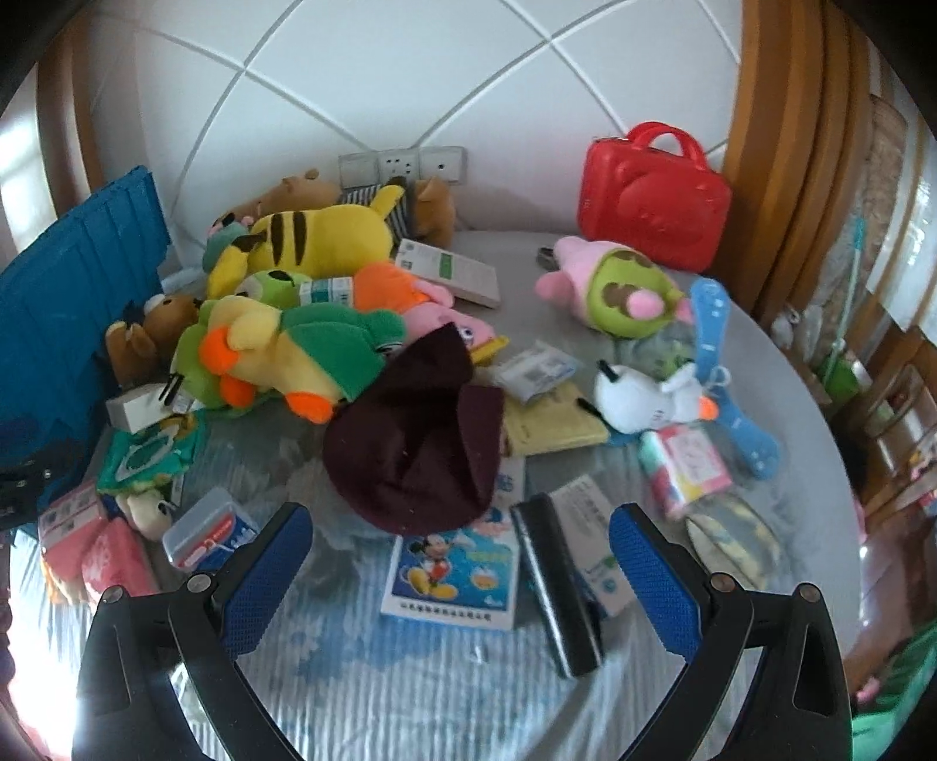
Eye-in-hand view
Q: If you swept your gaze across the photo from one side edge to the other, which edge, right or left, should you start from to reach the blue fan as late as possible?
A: Left.
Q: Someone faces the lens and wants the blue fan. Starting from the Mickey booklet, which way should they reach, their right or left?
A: Left.
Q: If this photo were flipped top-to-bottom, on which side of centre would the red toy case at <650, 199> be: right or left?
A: Right.
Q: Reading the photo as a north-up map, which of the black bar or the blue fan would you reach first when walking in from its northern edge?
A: The blue fan.
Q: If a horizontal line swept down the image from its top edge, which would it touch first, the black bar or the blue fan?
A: The blue fan.
